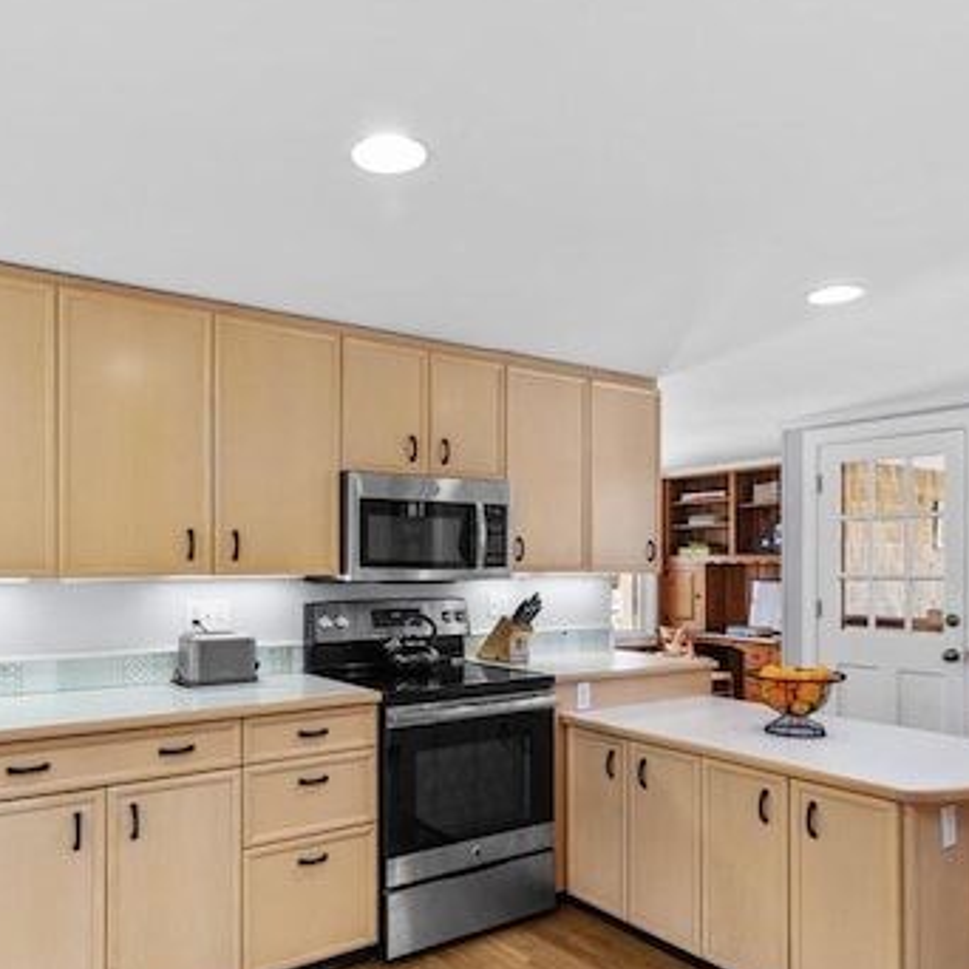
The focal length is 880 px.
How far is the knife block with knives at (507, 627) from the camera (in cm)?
369.9
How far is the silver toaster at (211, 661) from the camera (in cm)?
303.7
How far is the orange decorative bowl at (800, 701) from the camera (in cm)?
280.1
